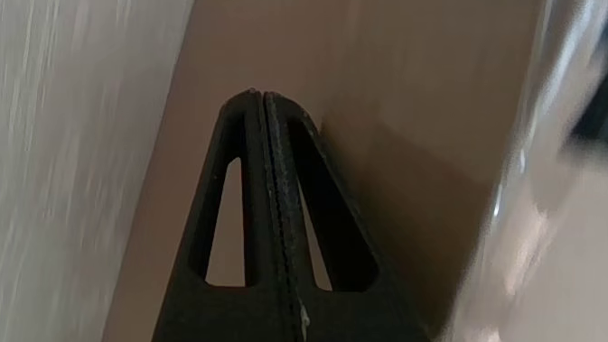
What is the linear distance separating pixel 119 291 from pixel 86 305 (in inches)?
0.82

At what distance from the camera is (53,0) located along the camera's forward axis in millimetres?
165

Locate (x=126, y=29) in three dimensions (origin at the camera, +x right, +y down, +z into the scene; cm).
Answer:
(-5.7, -4.6, 18.1)

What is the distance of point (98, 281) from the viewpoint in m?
0.246

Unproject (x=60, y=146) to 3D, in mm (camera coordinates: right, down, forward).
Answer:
(-86, -8, 198)

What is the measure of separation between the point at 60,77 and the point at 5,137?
3.0 centimetres

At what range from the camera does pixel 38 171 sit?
201 mm

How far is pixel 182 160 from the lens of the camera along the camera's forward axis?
193 millimetres

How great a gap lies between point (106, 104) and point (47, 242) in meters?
0.067

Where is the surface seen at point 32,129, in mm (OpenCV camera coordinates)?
(-93, -14, 189)

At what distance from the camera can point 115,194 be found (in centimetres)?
22.1

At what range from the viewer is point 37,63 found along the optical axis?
175mm

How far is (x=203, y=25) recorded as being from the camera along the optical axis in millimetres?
181

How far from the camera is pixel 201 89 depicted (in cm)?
18.2

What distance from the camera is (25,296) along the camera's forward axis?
236 mm
